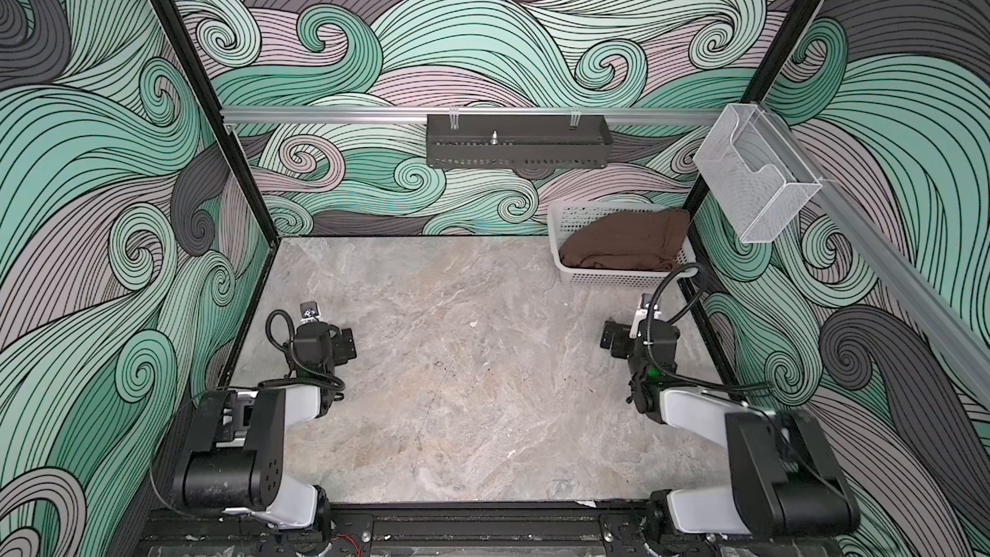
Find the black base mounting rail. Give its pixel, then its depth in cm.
(622, 527), 75.5 cm
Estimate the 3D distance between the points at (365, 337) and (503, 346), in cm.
33.8
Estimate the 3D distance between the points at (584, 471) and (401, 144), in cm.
84.7
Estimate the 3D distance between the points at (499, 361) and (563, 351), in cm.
15.7
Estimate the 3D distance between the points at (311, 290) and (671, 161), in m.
1.008
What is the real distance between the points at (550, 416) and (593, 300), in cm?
34.9
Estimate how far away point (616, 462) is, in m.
0.842
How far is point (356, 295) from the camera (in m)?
1.113
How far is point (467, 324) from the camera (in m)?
1.054
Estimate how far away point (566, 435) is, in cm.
87.2
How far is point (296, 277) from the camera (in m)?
1.152
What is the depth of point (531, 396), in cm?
93.2
